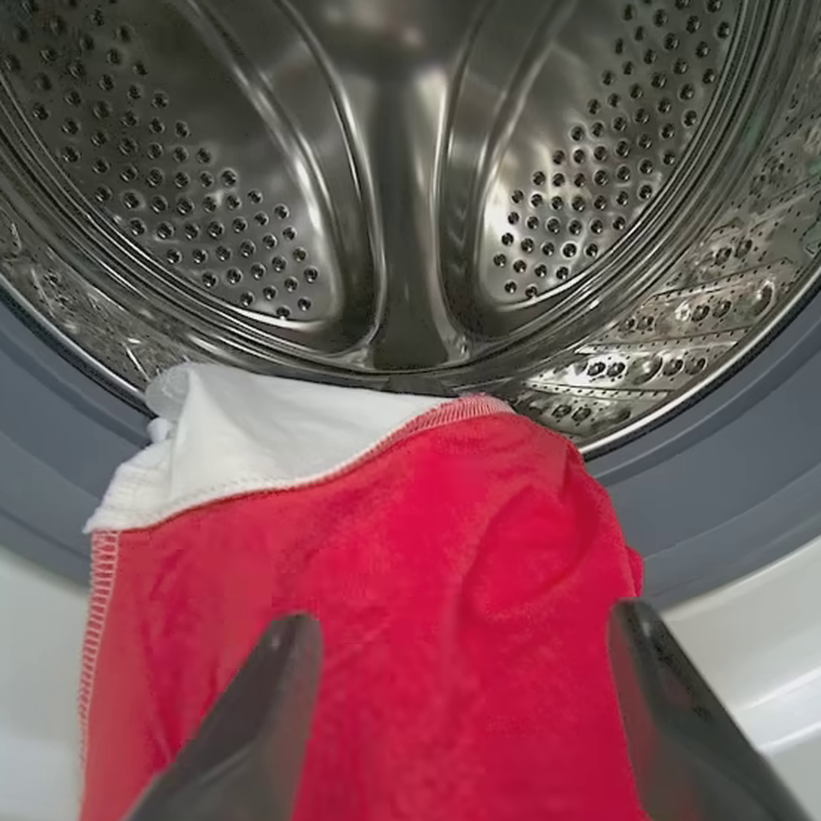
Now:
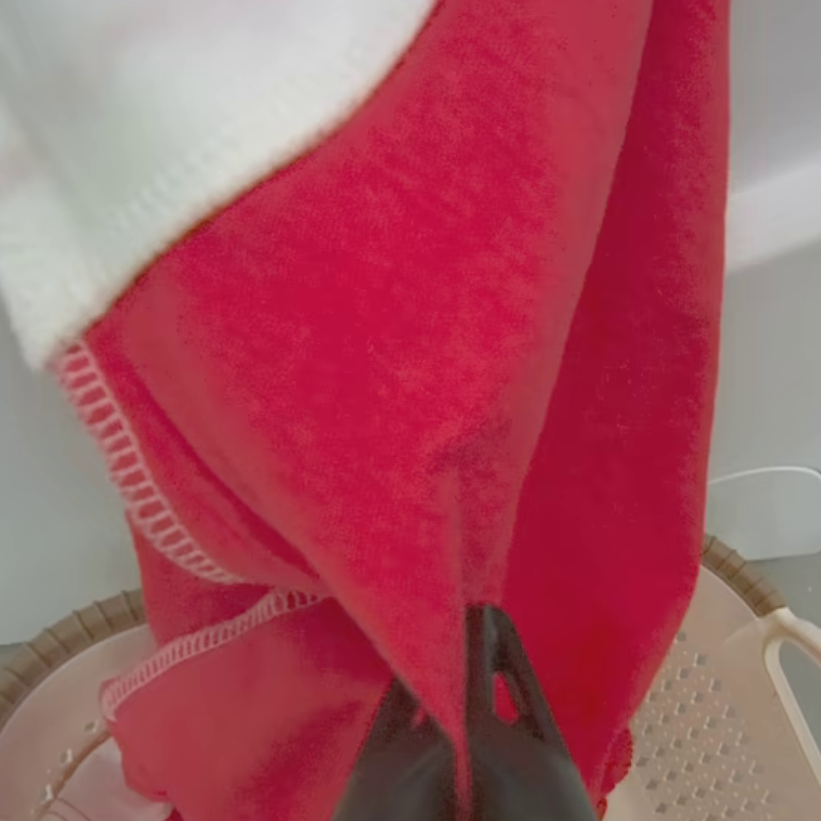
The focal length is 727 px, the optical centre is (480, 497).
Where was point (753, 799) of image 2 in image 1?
out of view
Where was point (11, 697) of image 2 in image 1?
out of view
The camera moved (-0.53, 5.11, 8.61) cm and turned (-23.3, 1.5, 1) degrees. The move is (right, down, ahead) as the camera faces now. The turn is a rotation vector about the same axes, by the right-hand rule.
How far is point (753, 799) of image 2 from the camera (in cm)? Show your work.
Same point in image 1: out of view, so can't triangulate
Depth: about 27.6 cm
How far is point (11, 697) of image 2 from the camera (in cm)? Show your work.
Same point in image 1: out of view, so can't triangulate
Depth: about 20.0 cm
